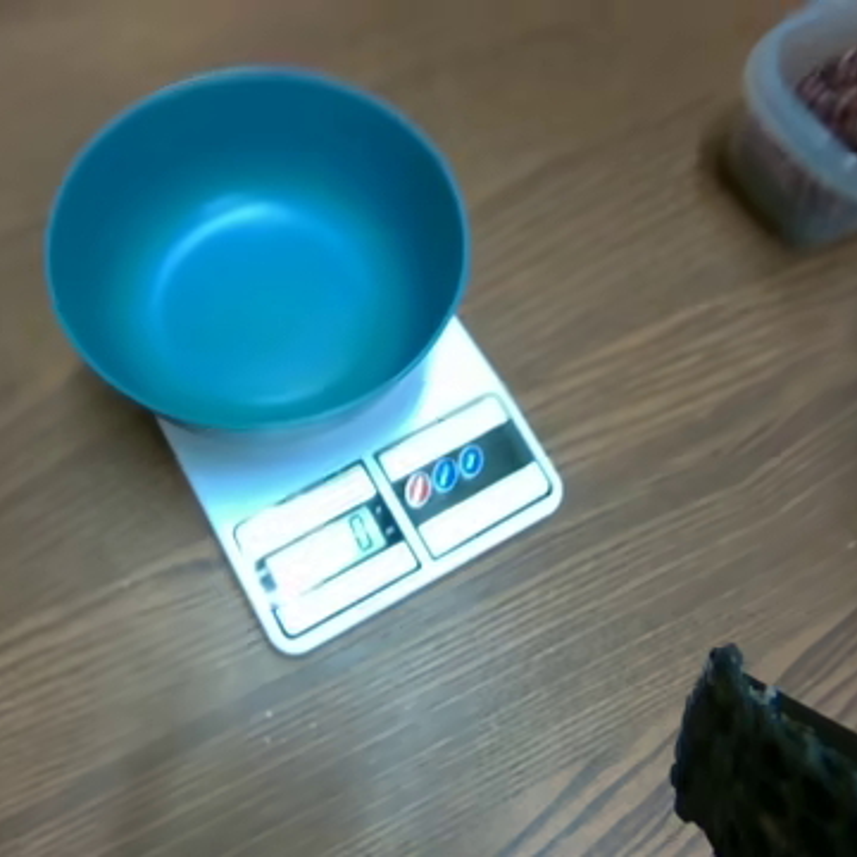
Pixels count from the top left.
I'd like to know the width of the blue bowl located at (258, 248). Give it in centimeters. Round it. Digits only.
17
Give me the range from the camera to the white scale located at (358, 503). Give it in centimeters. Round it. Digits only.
35
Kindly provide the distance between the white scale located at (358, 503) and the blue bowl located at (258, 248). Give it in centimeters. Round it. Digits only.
13
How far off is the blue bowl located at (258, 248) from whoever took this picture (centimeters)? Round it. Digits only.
38
